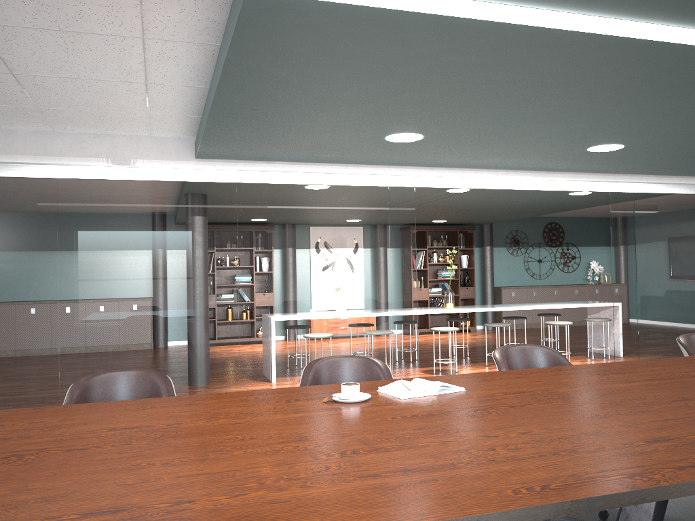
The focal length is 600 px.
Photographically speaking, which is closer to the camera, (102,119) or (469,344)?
(102,119)

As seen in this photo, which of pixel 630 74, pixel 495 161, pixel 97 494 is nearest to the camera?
pixel 97 494

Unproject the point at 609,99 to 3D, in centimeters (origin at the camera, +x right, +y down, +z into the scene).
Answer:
(136, -84, 313)

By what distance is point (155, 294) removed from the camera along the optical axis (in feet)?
14.7

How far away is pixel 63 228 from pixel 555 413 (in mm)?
3682

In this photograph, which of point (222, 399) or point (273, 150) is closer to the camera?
point (222, 399)

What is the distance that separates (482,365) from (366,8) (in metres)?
5.95

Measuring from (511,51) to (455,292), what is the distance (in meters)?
9.12

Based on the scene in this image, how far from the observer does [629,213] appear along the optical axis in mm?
5812

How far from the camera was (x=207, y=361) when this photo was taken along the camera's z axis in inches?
180

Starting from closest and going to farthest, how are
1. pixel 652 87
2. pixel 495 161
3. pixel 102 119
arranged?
pixel 652 87, pixel 102 119, pixel 495 161

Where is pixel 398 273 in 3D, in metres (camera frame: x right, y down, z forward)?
(0.43, 0.11, 5.08)

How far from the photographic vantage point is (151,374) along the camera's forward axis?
2.57 meters

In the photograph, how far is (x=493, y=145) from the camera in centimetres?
423

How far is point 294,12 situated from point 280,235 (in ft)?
9.38

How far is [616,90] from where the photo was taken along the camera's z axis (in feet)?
9.75

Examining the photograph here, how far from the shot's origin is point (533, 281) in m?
12.2

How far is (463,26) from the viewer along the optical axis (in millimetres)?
2156

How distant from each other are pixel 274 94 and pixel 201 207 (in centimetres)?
188

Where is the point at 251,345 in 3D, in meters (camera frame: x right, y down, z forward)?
(-0.75, 0.66, 4.68)

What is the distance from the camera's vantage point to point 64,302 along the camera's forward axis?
14.1 ft

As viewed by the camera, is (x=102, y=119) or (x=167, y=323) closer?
(x=102, y=119)

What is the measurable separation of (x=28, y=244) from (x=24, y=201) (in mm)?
302
